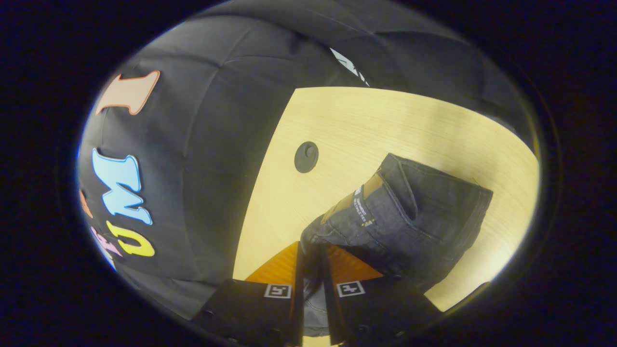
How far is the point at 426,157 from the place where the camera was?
123mm

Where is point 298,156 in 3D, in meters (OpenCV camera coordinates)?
(-0.018, -0.042, 0.270)

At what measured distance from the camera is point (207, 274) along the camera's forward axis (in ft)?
2.07

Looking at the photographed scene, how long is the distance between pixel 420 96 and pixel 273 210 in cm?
33.5

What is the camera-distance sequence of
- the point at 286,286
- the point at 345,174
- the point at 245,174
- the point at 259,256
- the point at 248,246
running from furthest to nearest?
the point at 245,174, the point at 248,246, the point at 259,256, the point at 345,174, the point at 286,286

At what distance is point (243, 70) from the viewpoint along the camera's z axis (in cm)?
31.2

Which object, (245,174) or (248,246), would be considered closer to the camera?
(248,246)

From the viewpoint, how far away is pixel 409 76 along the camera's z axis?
0.30 meters

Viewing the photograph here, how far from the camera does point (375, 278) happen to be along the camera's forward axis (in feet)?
0.20

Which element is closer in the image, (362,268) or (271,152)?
(362,268)

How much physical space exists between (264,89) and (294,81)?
105 millimetres

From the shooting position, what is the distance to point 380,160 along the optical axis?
0.535 feet

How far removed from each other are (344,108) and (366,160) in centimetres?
10.5

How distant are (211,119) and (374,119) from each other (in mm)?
415

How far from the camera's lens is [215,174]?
42.9 centimetres

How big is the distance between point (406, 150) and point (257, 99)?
0.43m

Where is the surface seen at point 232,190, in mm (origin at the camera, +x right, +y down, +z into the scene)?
(-266, 50, 487)

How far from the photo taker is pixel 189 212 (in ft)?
1.39

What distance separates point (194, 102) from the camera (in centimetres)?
29.3

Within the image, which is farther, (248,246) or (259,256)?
(248,246)

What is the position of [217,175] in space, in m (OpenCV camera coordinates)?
(-0.295, -0.007, 0.434)

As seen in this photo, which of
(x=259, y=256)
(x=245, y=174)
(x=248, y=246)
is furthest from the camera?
(x=245, y=174)

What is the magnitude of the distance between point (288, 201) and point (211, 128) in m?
0.33
